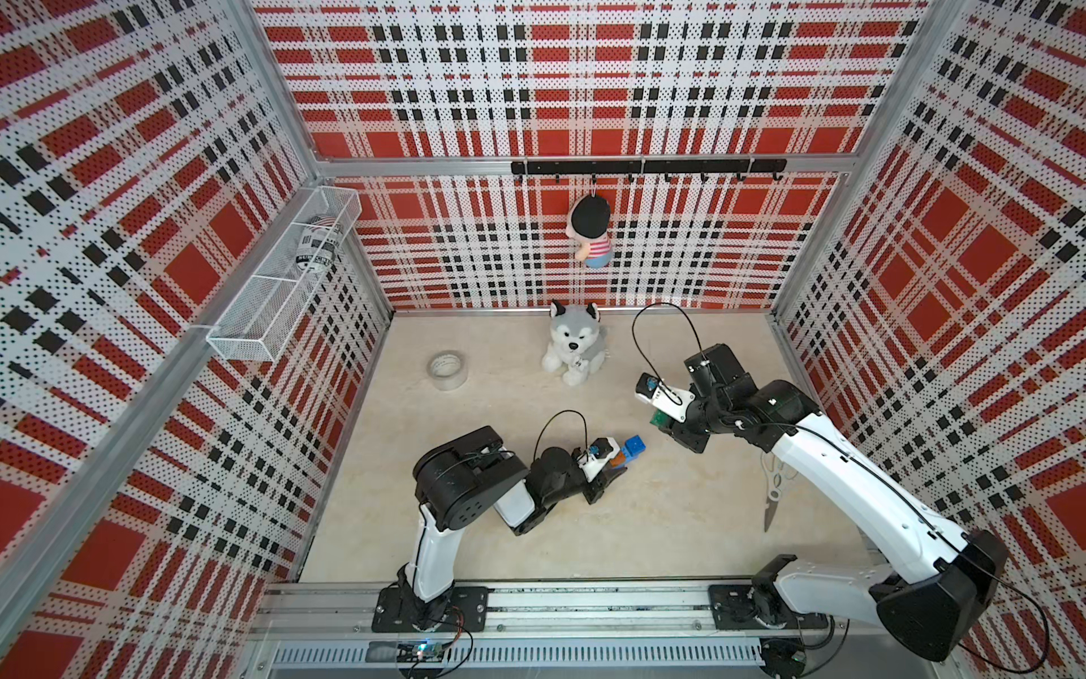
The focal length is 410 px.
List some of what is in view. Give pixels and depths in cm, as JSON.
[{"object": "hanging boy doll", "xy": [589, 219], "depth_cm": 94.4}, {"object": "white wire basket shelf", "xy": [257, 323], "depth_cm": 69.8}, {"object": "black hook rail", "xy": [739, 167], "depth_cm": 90.1}, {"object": "patterned can in basket", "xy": [320, 239], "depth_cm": 79.1}]
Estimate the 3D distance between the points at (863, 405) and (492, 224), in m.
0.984
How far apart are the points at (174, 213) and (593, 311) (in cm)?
73.2
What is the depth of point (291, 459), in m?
0.849
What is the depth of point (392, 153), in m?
0.907
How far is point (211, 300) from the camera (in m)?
0.661
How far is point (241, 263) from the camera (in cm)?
72.6
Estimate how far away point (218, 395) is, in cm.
67.7
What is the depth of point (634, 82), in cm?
80.2
